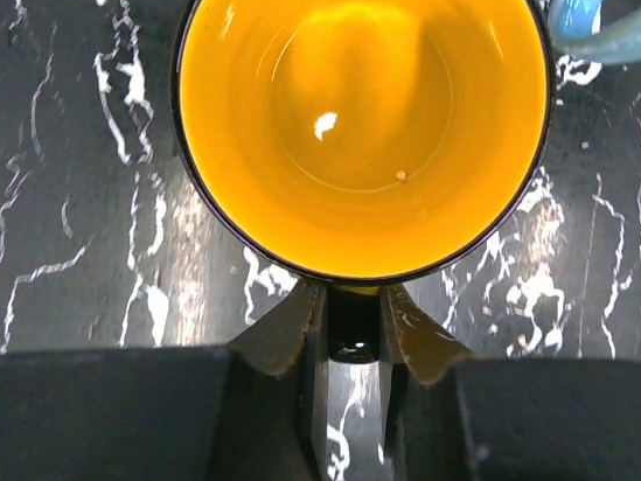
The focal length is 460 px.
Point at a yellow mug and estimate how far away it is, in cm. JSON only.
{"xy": [361, 78], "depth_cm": 13.1}
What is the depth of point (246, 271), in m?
0.207
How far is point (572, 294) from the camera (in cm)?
22.9
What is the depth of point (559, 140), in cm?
21.2
